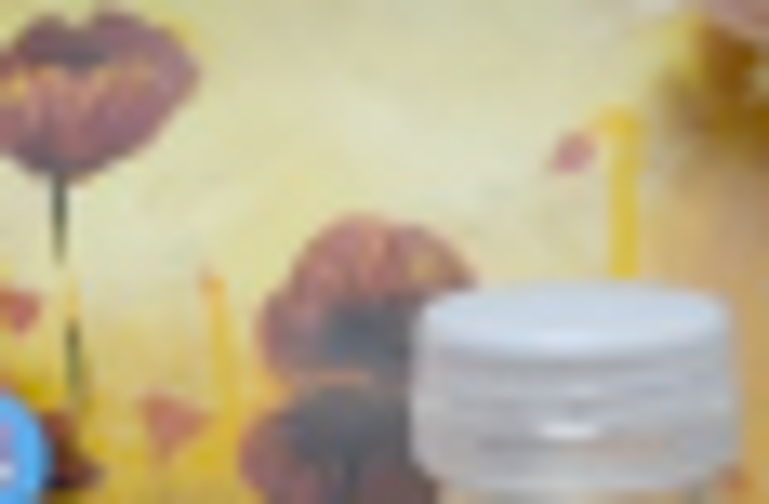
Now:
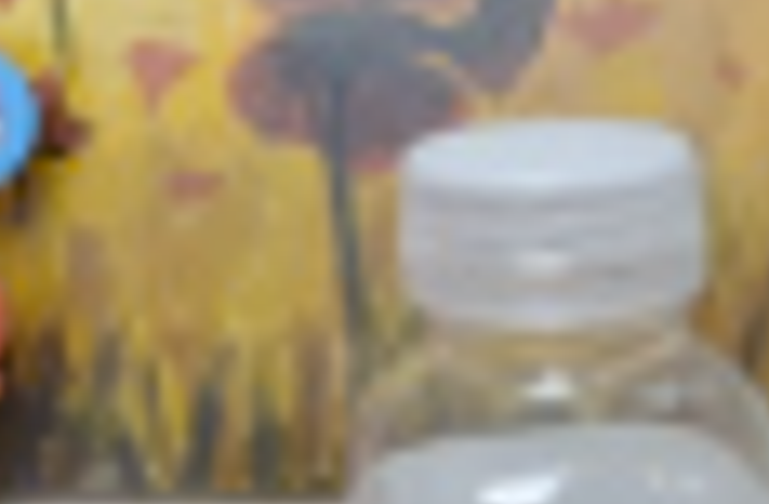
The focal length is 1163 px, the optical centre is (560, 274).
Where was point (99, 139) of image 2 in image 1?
[108, 483]
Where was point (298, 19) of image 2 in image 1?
[311, 395]
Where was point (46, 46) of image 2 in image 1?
[59, 382]
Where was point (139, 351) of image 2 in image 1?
out of view
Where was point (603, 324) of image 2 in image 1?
moved
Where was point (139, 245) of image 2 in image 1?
out of view
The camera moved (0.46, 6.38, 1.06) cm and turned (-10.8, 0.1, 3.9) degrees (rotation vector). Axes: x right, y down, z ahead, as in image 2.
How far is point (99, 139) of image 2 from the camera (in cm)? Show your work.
Same point in image 1: (108, 483)
Lens distortion: too large to triangulate
Estimated depth: about 42.0 cm
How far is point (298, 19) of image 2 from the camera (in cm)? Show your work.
Same point in image 1: (311, 395)
Lens distortion: too large to triangulate
Estimated depth: about 41.3 cm
